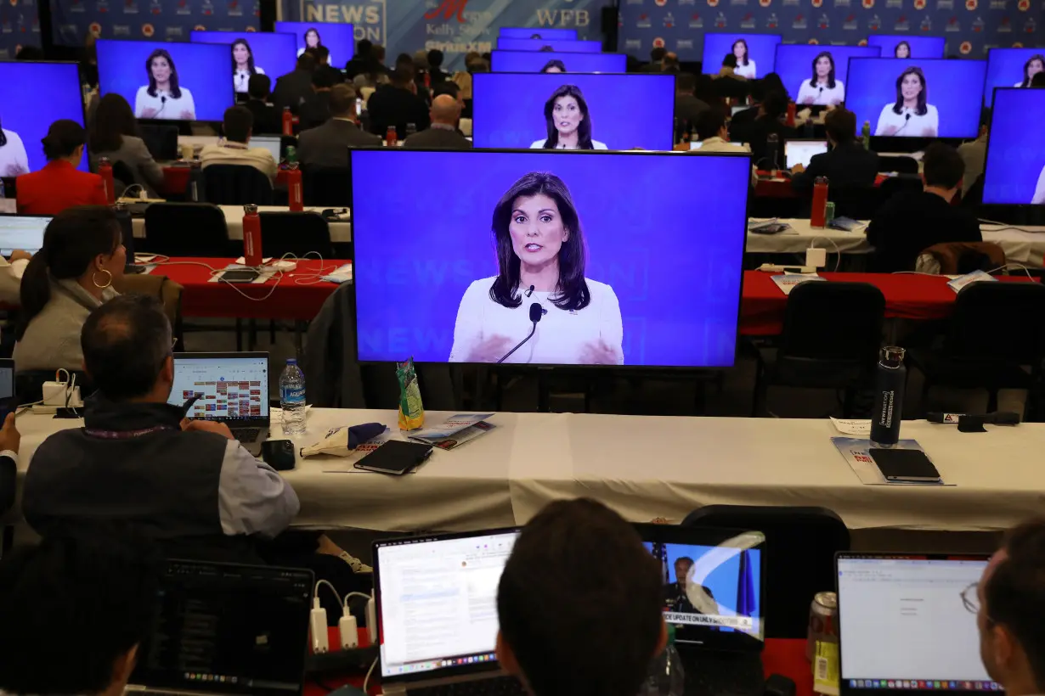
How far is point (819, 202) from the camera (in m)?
5.598
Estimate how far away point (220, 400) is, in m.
2.883
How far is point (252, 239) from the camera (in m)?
4.750
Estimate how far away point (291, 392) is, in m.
2.947
